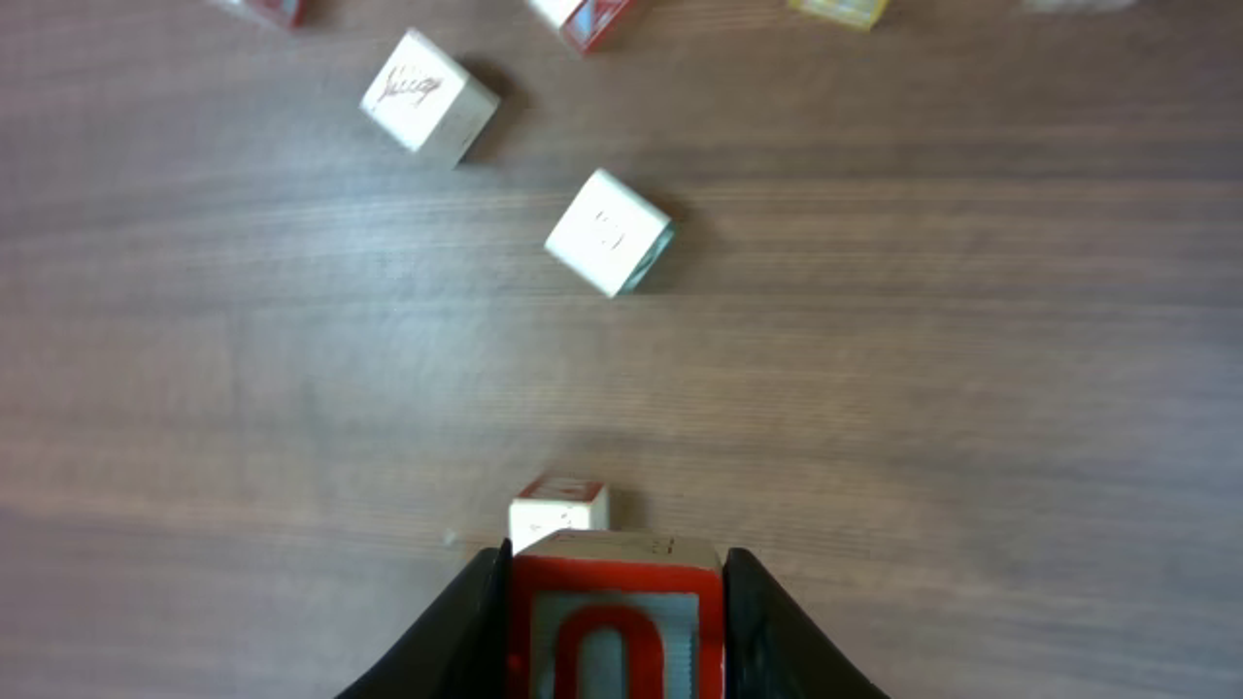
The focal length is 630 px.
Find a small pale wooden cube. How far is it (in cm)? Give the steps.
Pixel: (564, 503)
Edges: (509, 519), (607, 494)
Size in the image = sqrt((607 - 509)^2 + (519 - 494)^2) = 101 px
Actual size: about 3.7 cm
Depth = focal length * actual size / size in the image = 630 * 3.7 / 101 = 23.1 cm
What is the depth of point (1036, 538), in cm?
22.0
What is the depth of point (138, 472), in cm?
29.8
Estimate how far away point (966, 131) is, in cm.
21.4
